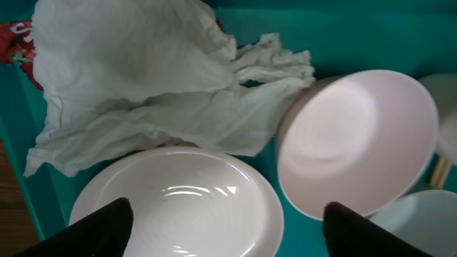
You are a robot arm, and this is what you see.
### Swiping the red wrapper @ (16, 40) away from the gripper: right or left, from the camera's view?
Left.

### If a tool sits on the right side of the red wrapper in the camera's view and pushes it sideways, will the red wrapper move away from the gripper?
Yes.

